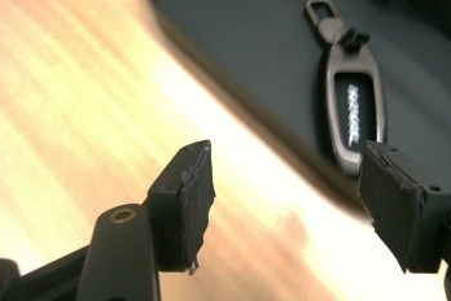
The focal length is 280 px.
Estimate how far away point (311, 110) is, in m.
0.186
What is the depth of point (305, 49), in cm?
20.2
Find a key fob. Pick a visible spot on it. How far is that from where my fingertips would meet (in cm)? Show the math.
Where the fingertips would meet: pixel (284, 161), depth ≈ 11.2 cm
Key fob: pixel (355, 103), depth ≈ 17.7 cm
Forward = object depth - fingertip depth = 17.7 - 11.2 = 6.5 cm
Right of the fingertips ≈ 5.0 cm
Down from the fingertips ≈ -3.3 cm
Straight-line distance = sqrt(forward^2 + right^2 + down^2) = sqrt(6.5^2 + 5.0^2 + (-3.3)^2) = 8.8 cm
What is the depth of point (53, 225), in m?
0.158
